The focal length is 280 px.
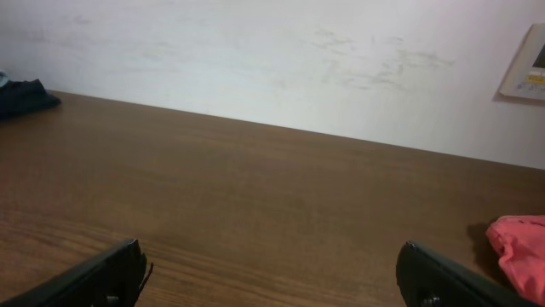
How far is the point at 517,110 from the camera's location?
0.531m

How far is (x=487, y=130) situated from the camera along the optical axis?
0.558 meters

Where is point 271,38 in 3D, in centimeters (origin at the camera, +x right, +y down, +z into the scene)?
(0.2, -22.6, 54.6)

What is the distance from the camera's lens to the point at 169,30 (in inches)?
22.54

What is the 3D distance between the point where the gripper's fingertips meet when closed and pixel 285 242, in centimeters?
24.6

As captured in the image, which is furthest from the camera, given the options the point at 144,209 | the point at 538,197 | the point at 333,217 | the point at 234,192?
the point at 538,197

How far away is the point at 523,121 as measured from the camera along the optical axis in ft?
1.766

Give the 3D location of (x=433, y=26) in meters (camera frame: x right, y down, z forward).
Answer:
(0.292, -0.226, 0.488)

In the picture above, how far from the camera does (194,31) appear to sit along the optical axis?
22.27 inches

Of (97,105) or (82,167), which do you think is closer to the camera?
(82,167)

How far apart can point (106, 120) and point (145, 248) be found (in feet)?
1.236

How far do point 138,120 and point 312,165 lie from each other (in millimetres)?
377

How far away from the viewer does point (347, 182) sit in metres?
0.454

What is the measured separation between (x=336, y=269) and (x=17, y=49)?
850 millimetres

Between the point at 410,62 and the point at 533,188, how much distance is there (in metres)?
0.319

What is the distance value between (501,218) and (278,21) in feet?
1.609

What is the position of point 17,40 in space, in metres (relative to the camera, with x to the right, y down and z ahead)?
(-0.593, -0.264, 0.644)

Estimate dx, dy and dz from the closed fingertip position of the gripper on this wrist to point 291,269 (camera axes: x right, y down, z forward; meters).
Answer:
(0.023, 0.091, 0.202)

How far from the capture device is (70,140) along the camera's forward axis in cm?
48.6

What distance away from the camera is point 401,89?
0.549 metres

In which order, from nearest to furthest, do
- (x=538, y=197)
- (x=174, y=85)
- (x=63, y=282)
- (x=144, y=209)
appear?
(x=63, y=282)
(x=144, y=209)
(x=538, y=197)
(x=174, y=85)

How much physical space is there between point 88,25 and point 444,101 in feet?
2.519

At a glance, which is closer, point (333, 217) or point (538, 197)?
point (333, 217)

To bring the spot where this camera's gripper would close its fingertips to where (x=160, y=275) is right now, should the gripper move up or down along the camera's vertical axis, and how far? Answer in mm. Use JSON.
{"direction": "down", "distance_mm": 88}

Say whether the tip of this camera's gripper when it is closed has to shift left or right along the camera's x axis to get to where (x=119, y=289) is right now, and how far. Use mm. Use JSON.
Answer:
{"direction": "left", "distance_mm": 45}

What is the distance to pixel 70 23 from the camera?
0.602 m

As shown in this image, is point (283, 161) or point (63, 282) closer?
point (63, 282)
